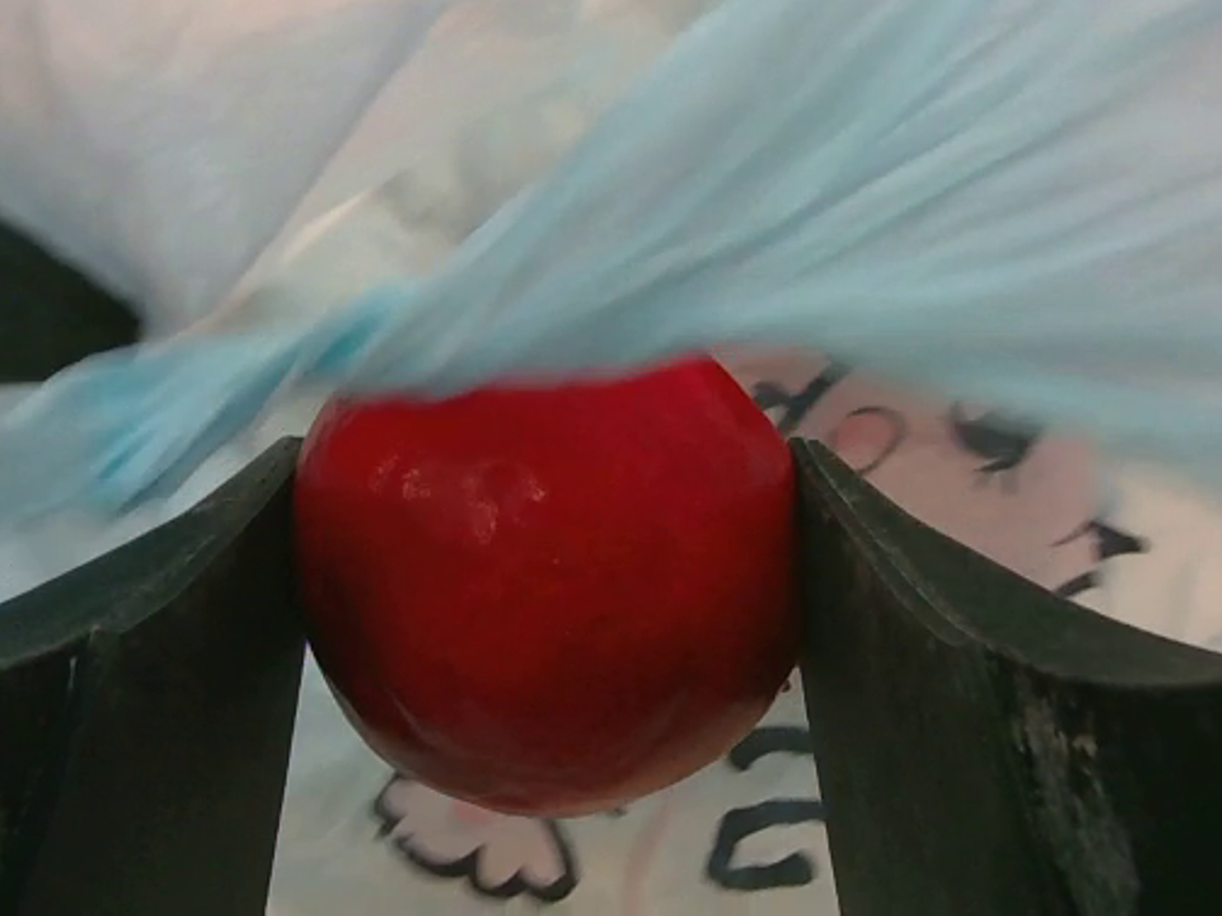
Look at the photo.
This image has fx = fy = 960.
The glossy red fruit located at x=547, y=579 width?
Roughly 0.061 m
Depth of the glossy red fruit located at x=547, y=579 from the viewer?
Roughly 0.106 m
